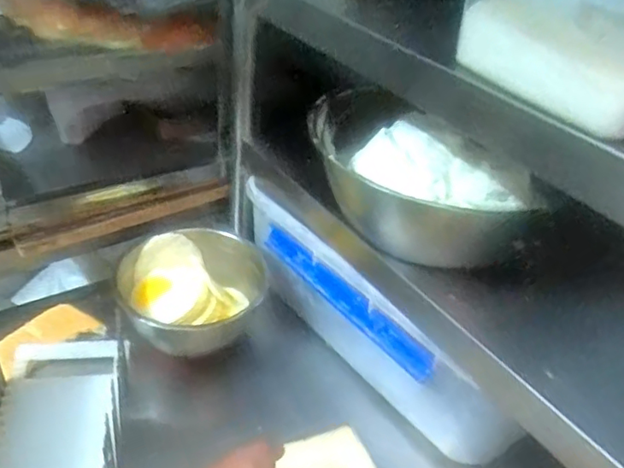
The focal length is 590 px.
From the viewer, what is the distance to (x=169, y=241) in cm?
73.1

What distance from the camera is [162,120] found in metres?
0.891

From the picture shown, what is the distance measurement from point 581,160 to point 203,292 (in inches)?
16.43

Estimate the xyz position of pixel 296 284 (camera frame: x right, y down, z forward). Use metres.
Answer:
(-0.020, 0.064, 0.739)

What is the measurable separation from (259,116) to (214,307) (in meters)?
0.242

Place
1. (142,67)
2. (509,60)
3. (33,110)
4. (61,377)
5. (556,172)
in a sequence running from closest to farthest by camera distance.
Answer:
(509,60), (556,172), (61,377), (142,67), (33,110)

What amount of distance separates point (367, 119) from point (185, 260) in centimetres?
28.3

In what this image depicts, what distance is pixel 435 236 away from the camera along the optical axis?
544 mm

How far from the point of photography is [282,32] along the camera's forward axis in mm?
622

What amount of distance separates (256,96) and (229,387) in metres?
0.351

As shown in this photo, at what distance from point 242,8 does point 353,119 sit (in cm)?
18.6

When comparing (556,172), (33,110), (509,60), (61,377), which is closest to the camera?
(509,60)

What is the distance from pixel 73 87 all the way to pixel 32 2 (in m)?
0.126

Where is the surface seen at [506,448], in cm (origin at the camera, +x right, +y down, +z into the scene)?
(19.7, 21.8, 60.0)

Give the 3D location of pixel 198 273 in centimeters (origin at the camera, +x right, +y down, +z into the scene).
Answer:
(-13.4, 4.7, 70.2)

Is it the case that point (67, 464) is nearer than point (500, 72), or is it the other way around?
point (500, 72)

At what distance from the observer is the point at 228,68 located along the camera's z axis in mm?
755

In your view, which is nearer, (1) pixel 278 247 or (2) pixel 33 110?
(1) pixel 278 247

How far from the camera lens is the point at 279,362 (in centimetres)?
72.9

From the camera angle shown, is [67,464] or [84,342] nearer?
[67,464]

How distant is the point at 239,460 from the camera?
1.417ft

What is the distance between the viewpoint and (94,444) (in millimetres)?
613

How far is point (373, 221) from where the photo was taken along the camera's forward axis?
0.582m
